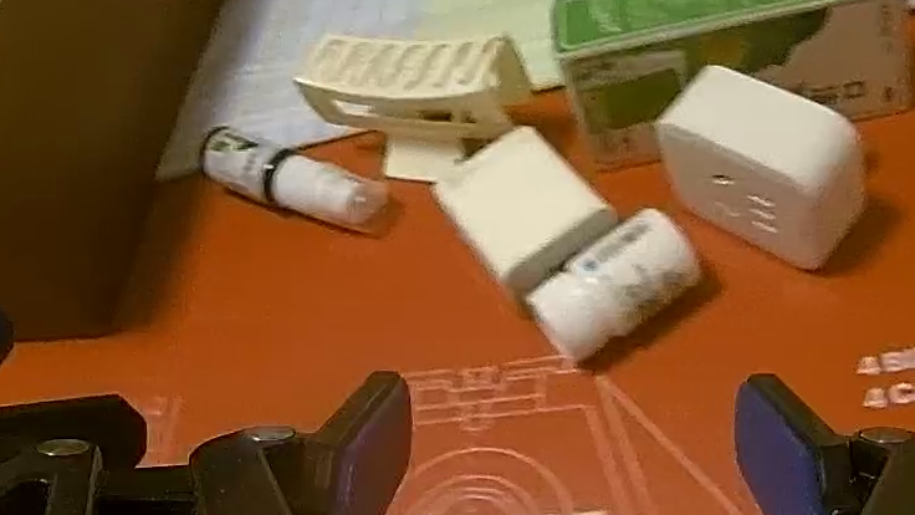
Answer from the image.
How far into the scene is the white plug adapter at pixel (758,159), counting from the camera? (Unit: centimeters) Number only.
25.6
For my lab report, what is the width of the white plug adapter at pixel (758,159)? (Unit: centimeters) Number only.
6.6
